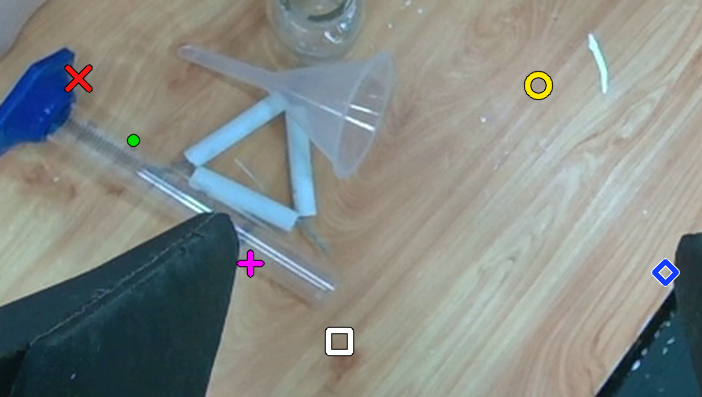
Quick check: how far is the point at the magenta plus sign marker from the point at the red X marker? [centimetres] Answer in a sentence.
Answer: The point at the magenta plus sign marker and the point at the red X marker are 12.4 cm apart.
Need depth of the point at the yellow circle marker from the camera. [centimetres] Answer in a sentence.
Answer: Looking through the camera, the point at the yellow circle marker is about 40.2 cm away.
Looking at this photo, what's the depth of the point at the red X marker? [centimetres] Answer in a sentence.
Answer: The depth of the point at the red X marker is 39.3 cm.
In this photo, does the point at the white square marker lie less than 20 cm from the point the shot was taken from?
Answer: No.
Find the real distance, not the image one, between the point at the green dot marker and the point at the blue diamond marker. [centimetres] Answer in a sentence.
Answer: A string stretched from the point at the green dot marker to the point at the blue diamond marker would measure 28.5 cm.
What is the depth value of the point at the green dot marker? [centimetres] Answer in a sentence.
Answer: Along the camera's viewing axis, the point at the green dot marker is 39.2 cm out.
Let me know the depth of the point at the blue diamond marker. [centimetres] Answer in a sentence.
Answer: The point at the blue diamond marker sits 40.2 cm from the camera.
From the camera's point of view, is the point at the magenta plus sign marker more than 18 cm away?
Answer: Yes.
